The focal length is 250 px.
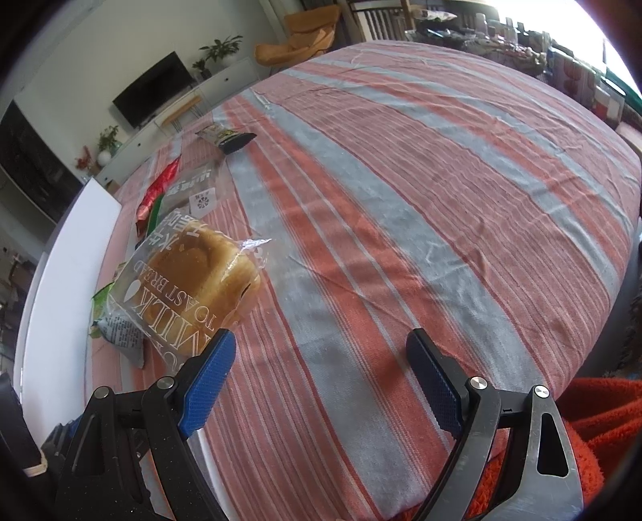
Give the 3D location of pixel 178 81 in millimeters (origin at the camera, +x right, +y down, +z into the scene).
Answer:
(-1492, -1975, 1782)

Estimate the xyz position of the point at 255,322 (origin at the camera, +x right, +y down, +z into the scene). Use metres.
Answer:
(-0.039, 0.037, 0.150)

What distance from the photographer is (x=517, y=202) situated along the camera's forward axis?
5.02 inches

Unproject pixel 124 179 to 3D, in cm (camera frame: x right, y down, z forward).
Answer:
(-226.6, -100.4, 210.8)

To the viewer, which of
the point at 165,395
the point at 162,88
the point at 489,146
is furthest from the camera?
the point at 162,88

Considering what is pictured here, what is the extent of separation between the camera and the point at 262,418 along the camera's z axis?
11.8 centimetres

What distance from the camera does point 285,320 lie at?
0.144m

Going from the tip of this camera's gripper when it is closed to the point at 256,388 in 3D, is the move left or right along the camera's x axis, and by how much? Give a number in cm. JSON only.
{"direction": "left", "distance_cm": 3.7}

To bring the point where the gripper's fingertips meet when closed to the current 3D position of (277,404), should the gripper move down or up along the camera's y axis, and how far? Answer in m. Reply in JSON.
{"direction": "down", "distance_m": 0.041}

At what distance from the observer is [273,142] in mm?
260

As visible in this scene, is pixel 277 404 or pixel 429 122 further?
pixel 429 122

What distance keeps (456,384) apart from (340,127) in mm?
251

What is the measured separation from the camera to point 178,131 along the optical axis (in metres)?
2.082

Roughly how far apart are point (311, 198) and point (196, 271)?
106mm

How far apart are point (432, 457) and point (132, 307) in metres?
0.181

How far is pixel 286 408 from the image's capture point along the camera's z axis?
118mm

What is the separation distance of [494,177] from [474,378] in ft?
0.501

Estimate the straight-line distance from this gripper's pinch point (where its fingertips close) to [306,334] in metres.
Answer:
0.010

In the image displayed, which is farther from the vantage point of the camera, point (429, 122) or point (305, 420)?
point (429, 122)

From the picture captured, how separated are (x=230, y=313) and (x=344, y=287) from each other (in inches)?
2.63

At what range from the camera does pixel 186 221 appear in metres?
0.149

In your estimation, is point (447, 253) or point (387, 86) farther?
point (387, 86)

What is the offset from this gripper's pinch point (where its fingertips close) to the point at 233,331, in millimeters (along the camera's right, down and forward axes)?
(-55, 6, 19)

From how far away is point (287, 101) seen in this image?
0.324 meters

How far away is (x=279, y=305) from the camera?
0.493 ft

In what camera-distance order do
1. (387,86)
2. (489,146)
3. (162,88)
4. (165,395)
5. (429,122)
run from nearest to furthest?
(165,395) < (489,146) < (429,122) < (387,86) < (162,88)

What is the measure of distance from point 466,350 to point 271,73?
2957mm
